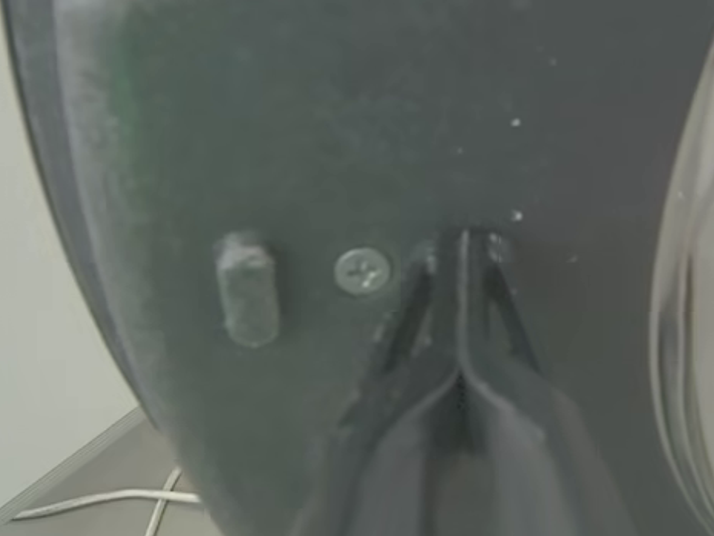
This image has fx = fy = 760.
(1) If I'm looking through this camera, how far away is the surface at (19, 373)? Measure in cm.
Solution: Roughly 79.5 cm.
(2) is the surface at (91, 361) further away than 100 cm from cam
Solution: Nope
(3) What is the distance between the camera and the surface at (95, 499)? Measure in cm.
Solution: 91.6 cm, roughly.
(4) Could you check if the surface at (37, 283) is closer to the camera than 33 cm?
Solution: Nope
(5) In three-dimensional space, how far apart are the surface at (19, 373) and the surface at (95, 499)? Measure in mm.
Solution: 200 mm or so.
